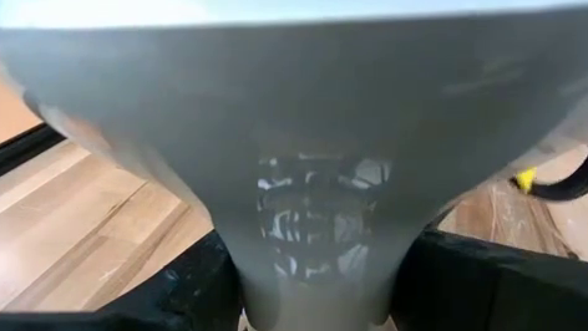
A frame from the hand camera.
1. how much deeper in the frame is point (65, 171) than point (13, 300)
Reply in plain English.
Point (65, 171) is farther by 0.133 m.
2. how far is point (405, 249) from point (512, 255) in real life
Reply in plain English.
Just about 0.017 m.
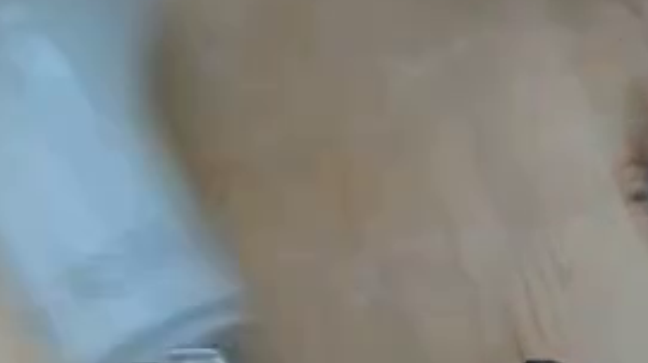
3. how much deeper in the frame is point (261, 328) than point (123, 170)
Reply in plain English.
Point (261, 328) is farther by 0.026 m.
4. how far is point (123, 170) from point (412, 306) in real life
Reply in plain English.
Just about 0.054 m.
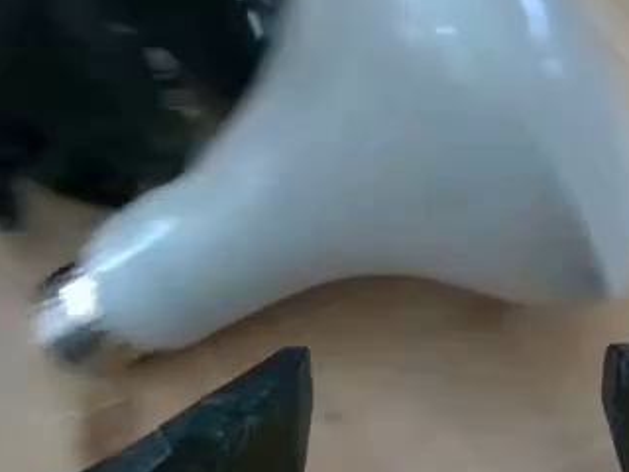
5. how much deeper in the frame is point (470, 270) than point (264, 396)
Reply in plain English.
Point (470, 270) is farther by 0.033 m.
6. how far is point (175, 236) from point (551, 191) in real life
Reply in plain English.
Just about 0.070 m.
